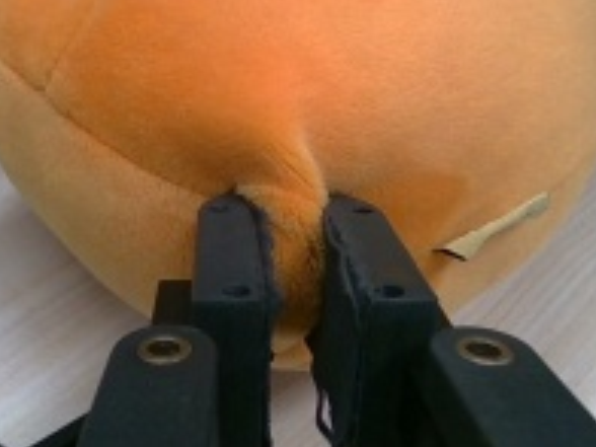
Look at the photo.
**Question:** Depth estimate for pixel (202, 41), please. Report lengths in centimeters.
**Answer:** Around 8.9 centimetres

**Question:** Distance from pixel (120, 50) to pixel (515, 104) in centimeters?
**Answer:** Around 5.7 centimetres

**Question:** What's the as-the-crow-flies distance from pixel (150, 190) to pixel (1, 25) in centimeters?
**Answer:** Around 3.6 centimetres

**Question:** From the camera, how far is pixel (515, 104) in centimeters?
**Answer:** Around 9.9 centimetres

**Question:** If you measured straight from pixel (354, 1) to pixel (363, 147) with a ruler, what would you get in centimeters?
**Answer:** Around 2.0 centimetres

